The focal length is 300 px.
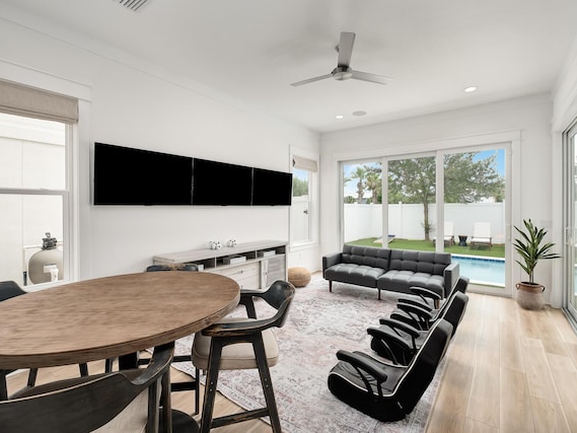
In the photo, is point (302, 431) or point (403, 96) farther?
point (403, 96)

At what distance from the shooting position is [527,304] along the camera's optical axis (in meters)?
3.83

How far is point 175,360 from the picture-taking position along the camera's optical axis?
6.36 ft

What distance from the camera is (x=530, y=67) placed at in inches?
134

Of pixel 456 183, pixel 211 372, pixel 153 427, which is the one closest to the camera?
pixel 153 427

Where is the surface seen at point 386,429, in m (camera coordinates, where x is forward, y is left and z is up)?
(1.79, -0.59, -1.28)

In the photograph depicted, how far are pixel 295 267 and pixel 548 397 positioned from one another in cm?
387

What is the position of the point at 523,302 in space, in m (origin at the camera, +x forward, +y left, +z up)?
(3.87, -3.08, -1.13)

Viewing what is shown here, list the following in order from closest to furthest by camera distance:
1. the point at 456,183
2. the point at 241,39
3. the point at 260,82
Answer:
the point at 241,39, the point at 260,82, the point at 456,183

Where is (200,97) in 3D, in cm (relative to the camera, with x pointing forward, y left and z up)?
(397, 115, 156)

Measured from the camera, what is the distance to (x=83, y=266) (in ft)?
9.44

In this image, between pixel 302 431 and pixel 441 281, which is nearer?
pixel 302 431

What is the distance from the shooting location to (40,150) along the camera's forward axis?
272cm

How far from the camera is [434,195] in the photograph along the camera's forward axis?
5.07m

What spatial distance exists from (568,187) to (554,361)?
2.36 metres

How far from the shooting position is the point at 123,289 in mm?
1699

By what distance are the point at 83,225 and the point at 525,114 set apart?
5748 millimetres

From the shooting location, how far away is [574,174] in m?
3.49

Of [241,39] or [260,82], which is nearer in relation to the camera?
[241,39]

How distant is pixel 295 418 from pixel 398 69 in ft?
11.9

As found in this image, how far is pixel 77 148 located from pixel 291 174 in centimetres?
329

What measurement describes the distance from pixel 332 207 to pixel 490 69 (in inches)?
137

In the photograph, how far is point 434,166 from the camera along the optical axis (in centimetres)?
509
